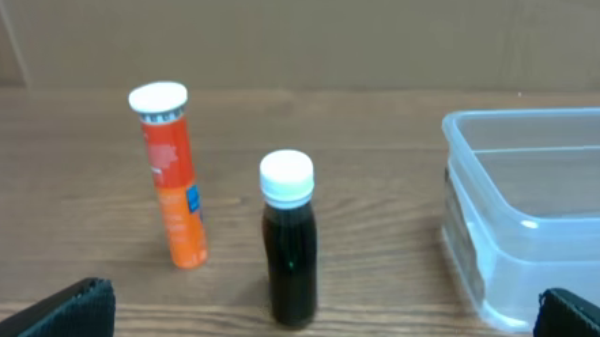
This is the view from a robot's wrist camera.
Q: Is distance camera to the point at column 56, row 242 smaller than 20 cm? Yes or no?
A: No.
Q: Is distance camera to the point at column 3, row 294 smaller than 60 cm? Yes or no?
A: Yes.
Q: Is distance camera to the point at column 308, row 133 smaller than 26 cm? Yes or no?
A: No.
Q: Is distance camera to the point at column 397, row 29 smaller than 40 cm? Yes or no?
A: No.
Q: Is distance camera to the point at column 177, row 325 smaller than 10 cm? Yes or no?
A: No.
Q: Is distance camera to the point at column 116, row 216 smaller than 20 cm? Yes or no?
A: No.
